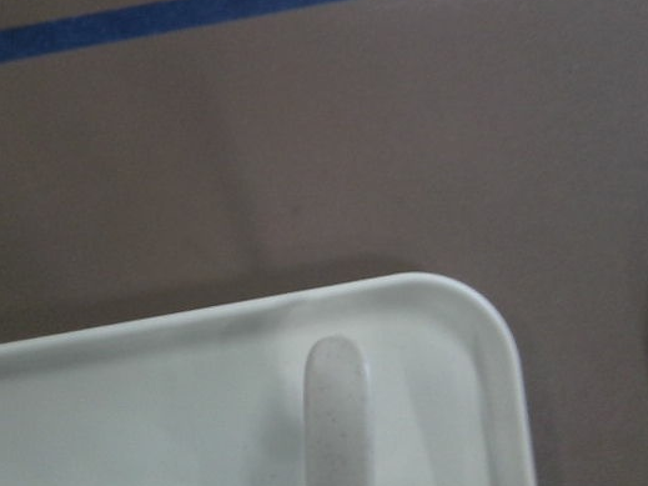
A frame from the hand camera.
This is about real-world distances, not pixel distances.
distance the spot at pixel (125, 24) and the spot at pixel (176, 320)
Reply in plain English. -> The distance separating the spot at pixel (125, 24) and the spot at pixel (176, 320) is roughly 0.096 meters.
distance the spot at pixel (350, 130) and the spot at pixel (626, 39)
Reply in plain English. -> The distance separating the spot at pixel (350, 130) and the spot at pixel (626, 39) is roughly 0.103 meters.
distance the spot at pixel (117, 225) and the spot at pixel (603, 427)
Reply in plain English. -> The distance separating the spot at pixel (117, 225) and the spot at pixel (603, 427) is roughly 0.176 meters.
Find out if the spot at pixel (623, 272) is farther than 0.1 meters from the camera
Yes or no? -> Yes
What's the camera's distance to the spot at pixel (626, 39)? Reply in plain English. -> The scene depth at the spot at pixel (626, 39) is 0.205 meters.
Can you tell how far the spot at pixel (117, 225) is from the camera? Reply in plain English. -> In camera coordinates, the spot at pixel (117, 225) has a depth of 0.182 meters.
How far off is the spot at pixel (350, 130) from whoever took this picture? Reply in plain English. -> The camera sees the spot at pixel (350, 130) at a depth of 0.192 meters.
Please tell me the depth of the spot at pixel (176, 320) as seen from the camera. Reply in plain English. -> In this image, the depth of the spot at pixel (176, 320) is roughly 0.182 meters.
